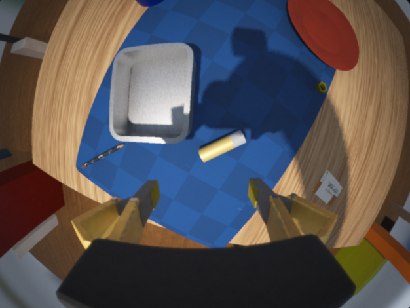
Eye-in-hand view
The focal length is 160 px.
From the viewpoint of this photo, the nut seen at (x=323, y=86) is 8 inches away.
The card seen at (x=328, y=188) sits 10 inches from the camera.
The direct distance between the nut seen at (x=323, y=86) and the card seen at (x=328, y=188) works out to 8 inches.
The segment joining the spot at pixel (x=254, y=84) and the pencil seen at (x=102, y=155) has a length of 11 inches.
